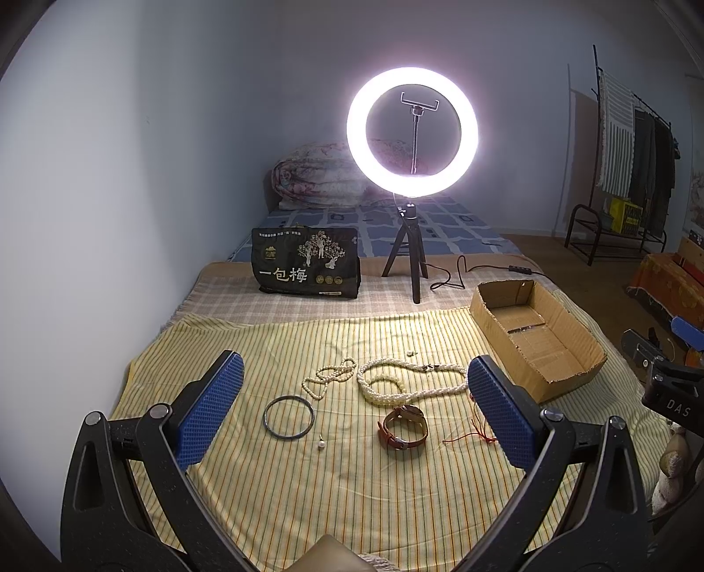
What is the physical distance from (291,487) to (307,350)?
9.28 inches

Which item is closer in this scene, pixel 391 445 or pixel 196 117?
pixel 391 445

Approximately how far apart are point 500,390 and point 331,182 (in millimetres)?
1254

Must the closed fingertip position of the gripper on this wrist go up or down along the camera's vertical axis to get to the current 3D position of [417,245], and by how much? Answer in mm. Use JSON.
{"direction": "up", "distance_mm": 104}

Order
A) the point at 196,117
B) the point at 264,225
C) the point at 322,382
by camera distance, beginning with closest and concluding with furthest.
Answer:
the point at 322,382, the point at 196,117, the point at 264,225

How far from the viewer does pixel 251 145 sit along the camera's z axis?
38.71 inches

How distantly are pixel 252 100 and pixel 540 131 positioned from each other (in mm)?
1949

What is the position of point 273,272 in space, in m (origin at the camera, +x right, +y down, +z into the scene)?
(-0.174, -0.012, 0.576)

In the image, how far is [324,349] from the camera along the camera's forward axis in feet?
1.455

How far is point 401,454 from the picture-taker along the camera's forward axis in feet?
0.905

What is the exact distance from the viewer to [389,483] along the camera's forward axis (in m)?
0.243

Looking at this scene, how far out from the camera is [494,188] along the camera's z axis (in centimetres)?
171.9

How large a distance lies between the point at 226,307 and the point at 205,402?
52.4 centimetres

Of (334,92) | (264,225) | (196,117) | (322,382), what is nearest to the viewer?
(322,382)

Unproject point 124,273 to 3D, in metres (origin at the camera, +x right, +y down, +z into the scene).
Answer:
(-0.416, -0.008, 0.363)

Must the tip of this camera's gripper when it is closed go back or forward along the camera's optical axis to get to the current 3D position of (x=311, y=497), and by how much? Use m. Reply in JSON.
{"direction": "forward", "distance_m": 0.097}

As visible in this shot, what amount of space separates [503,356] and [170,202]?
74.0cm

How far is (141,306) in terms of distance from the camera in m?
0.410

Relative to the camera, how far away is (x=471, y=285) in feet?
2.004

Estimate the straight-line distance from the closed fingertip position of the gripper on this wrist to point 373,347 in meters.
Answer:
0.328

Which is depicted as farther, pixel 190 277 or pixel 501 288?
pixel 190 277

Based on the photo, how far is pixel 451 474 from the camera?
0.793ft

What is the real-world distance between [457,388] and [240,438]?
310 millimetres

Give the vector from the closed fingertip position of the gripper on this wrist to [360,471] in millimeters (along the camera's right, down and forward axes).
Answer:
(9, 193, 128)

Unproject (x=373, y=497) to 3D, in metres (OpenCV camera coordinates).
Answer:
(0.022, 0.245, 0.228)

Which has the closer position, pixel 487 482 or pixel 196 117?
pixel 487 482

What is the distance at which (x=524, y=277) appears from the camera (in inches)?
25.04
